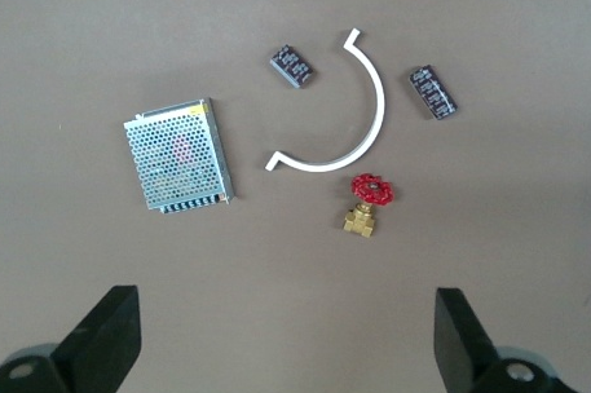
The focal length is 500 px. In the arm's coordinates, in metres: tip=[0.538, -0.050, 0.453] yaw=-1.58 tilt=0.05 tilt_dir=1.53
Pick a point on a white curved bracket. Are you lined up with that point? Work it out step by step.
White curved bracket: at (342, 162)
Going straight down, the gripper lands at: (328, 143)
Offset right in the image ≈ 0.017 m
Offset up in the image ≈ -0.021 m
Image right, in the arm's axes = (cos(yaw), sin(yaw)) = (cos(-1.58), sin(-1.58)) = (-0.009, -1.000)
Image up, in the arm's axes = (-sin(yaw), cos(yaw)) = (1.000, -0.009)
Move = offset right × image right + offset up × image up = 0.017 × (-0.009, -1.000) + (-0.021) × (1.000, -0.009) = (-0.021, -0.017) m
Target = tip + move = (0.538, -0.050) + (-0.021, -0.017) = (0.517, -0.067) m
Distance to move = √((-0.021)² + (-0.017)²) = 0.027 m
Lined up (within 0.02 m)? 0.027 ≥ 0.02, so no
